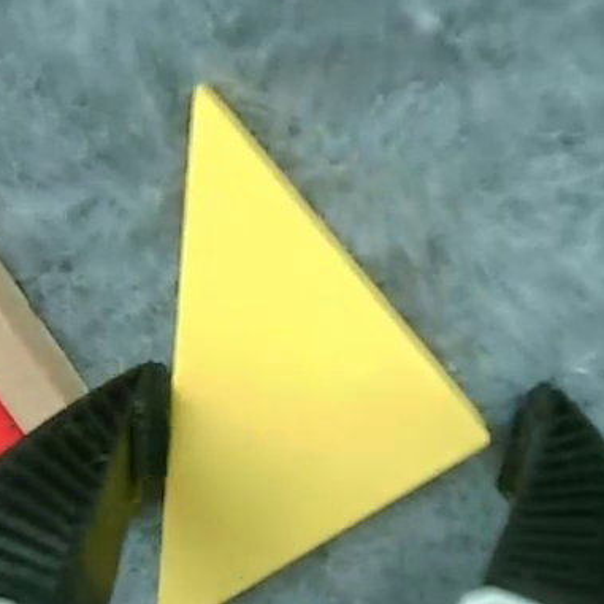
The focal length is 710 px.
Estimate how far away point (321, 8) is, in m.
0.100
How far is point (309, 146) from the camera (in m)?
0.106
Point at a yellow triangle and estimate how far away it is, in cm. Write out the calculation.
Location: (316, 411)
Opposite edges: (174, 358), (448, 376)
Apparent size = sqrt((448 - 174)**2 + (376 - 358)**2) = 275 px
Real size ~ 4.1 cm
Distance from the camera = focal length * real size / apparent size = 710 * 4.1 / 275 = 10.6 cm
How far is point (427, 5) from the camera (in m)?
0.097
